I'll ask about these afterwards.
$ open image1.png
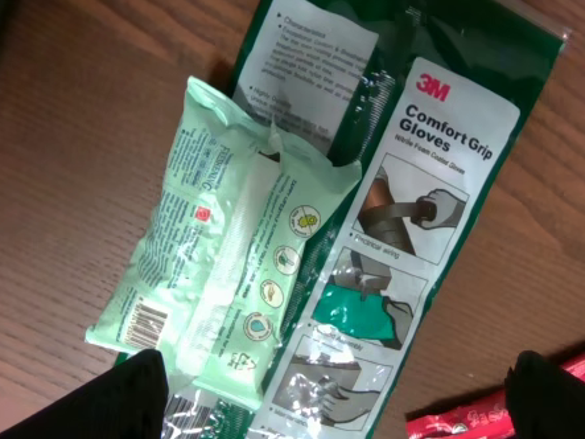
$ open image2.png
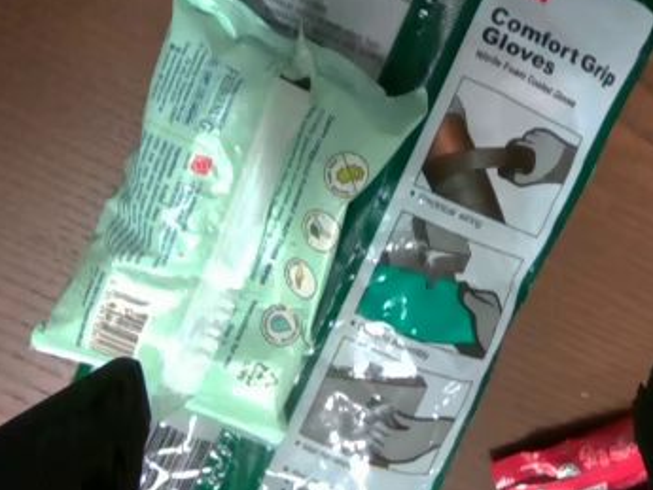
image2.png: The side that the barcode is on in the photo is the left.
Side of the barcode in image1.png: left.
